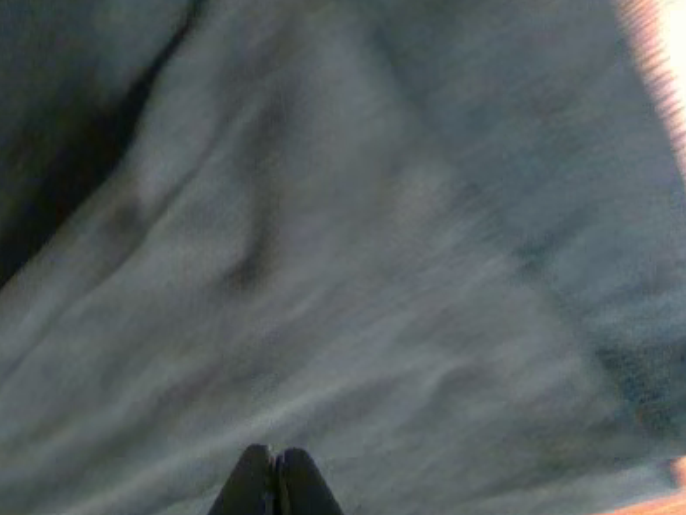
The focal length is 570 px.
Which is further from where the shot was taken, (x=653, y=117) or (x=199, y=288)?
(x=199, y=288)

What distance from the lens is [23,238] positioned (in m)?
0.166

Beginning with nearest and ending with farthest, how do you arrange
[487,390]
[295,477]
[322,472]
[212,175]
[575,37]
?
[295,477] → [575,37] → [212,175] → [487,390] → [322,472]

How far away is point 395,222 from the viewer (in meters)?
0.154

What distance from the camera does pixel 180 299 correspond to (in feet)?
0.563

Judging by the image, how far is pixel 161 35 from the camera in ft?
0.446

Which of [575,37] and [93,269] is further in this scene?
[93,269]

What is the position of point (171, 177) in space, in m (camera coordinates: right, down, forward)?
(-0.048, -0.022, 0.153)

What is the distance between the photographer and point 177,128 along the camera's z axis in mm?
146

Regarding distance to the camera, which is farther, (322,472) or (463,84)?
(322,472)

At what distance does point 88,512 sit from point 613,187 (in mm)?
226

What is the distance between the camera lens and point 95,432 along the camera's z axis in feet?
0.664

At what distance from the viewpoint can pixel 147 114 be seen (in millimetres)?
145

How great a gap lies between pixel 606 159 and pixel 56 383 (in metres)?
0.186

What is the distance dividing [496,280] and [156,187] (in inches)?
3.83

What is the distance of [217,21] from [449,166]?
6.7cm

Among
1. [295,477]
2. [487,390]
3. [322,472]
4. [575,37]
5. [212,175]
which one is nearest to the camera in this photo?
[295,477]

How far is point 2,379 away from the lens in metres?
0.194

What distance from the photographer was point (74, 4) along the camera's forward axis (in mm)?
134

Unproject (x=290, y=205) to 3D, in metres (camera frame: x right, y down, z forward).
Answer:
(-0.015, -0.014, 0.154)

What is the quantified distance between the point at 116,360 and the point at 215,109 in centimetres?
9.6

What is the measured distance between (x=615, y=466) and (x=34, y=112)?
20.3cm

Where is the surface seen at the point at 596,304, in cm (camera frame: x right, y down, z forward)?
(6.7, 1.3, 16.0)
